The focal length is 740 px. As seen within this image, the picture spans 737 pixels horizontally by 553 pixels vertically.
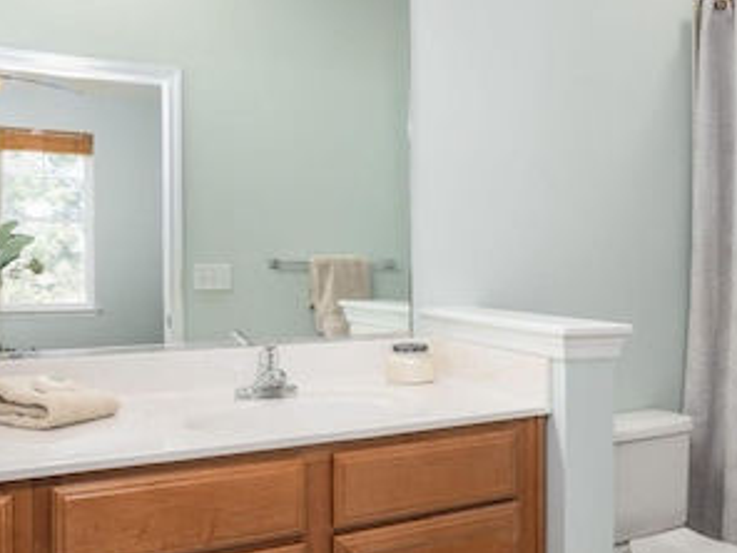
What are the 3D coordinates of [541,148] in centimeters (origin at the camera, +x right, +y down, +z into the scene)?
(52, -38, 216)

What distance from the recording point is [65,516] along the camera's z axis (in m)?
1.21

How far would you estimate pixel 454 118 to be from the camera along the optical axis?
2042 millimetres

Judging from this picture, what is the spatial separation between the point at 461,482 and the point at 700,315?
129cm

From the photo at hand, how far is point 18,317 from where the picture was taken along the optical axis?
66.2 inches

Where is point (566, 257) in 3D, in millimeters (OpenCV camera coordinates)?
(615, -57, 2209)

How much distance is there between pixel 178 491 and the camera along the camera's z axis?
49.9 inches

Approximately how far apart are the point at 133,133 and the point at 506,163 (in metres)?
1.00

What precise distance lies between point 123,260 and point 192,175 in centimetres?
26

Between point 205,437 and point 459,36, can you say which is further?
point 459,36

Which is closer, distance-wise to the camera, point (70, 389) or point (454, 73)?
point (70, 389)

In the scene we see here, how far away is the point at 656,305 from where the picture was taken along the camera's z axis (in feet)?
7.75

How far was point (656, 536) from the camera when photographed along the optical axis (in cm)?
205

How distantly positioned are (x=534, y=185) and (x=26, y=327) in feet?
4.50

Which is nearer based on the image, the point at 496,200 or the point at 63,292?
the point at 63,292

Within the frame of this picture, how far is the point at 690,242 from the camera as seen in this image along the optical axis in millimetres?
2399

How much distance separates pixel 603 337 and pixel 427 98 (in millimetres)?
852

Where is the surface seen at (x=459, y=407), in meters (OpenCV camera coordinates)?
(0.20, 0.28, 1.55)

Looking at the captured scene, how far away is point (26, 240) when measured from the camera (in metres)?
1.61

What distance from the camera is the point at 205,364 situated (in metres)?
1.81

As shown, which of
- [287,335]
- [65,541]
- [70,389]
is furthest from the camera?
[287,335]

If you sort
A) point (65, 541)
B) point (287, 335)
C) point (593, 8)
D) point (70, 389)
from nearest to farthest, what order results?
1. point (65, 541)
2. point (70, 389)
3. point (287, 335)
4. point (593, 8)

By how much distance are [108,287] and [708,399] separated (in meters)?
1.85
